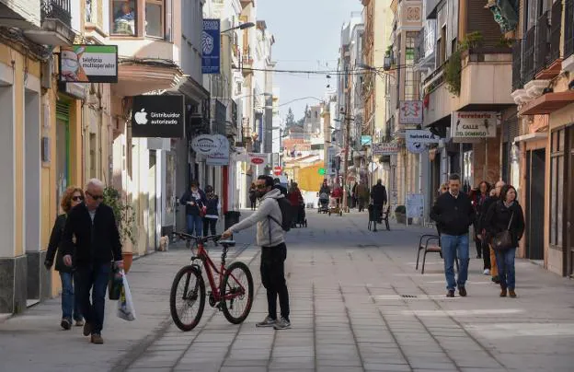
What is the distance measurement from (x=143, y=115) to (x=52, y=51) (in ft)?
30.3

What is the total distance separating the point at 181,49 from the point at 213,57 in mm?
10867

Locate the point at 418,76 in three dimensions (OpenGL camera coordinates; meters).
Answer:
(5.87, 4.88, -56.28)

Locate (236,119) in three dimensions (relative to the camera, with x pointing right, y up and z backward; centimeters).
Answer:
(-279, 371, -6988)

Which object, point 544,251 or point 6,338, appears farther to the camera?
point 544,251

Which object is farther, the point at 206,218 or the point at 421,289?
the point at 206,218

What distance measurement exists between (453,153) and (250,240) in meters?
8.59

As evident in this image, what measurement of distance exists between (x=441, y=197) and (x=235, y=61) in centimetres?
5671

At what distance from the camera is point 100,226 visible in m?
13.0

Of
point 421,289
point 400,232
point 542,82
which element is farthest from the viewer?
point 400,232

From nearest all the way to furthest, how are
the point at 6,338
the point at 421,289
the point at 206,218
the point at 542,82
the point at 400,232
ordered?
the point at 6,338
the point at 421,289
the point at 542,82
the point at 206,218
the point at 400,232

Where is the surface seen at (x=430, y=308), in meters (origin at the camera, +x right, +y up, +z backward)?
(1.91, -1.61, -16.66)

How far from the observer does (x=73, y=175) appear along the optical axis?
66.0ft

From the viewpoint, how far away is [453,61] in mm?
31094

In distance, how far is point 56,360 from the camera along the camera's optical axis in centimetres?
1143

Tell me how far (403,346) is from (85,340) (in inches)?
130

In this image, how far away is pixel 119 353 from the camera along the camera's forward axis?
12062mm

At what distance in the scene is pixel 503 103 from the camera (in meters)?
29.1

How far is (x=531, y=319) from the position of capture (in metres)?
15.2

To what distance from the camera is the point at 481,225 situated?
19453 millimetres

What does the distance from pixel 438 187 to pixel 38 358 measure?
1441 inches

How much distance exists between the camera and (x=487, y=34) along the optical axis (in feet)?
106

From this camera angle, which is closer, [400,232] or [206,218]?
[206,218]
